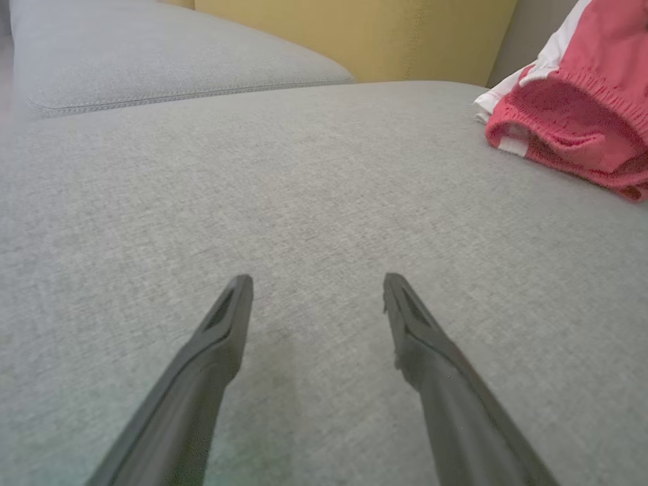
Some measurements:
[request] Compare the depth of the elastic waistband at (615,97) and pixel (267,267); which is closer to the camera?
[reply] pixel (267,267)
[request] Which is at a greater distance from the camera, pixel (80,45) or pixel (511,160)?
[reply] pixel (80,45)
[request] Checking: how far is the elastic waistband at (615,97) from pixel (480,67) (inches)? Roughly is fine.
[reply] 23 inches
